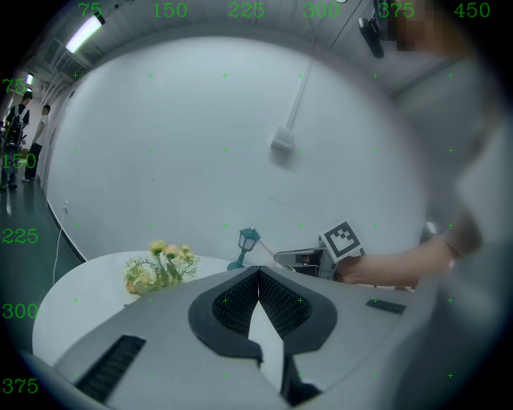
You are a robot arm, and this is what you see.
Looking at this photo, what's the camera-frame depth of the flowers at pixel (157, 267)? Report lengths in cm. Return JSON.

{"value_cm": 18.6}

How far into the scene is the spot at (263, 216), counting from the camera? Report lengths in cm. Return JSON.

{"value_cm": 52.6}

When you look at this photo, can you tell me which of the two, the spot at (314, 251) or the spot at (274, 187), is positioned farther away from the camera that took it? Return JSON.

{"value": "spot at (274, 187)"}

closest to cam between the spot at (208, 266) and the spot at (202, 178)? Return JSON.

{"value": "spot at (208, 266)"}

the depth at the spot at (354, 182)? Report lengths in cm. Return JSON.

{"value_cm": 56.0}

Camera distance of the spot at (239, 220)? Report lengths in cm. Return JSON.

{"value_cm": 51.7}

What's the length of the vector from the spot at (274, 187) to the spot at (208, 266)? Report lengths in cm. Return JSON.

{"value_cm": 42.2}

